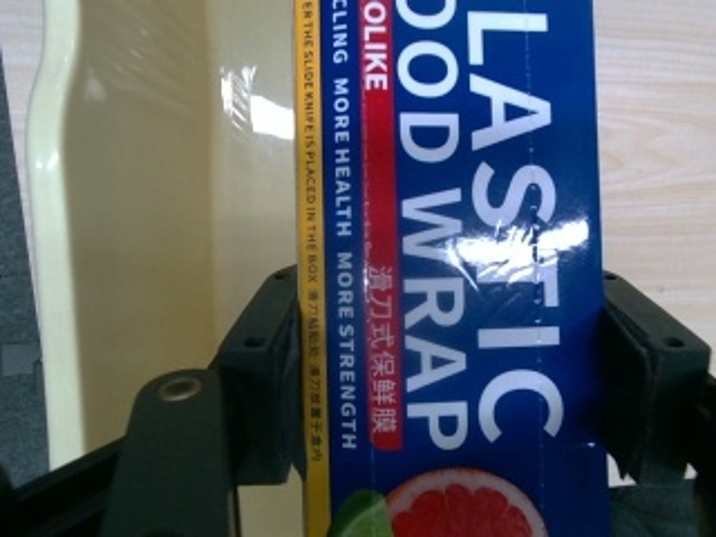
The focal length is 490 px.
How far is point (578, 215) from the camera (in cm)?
8.6
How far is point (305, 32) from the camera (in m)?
0.084
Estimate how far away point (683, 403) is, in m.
0.074
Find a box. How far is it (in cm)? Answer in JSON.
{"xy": [448, 162], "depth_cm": 8.5}
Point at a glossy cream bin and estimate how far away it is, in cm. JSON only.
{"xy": [159, 139], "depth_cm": 21.0}
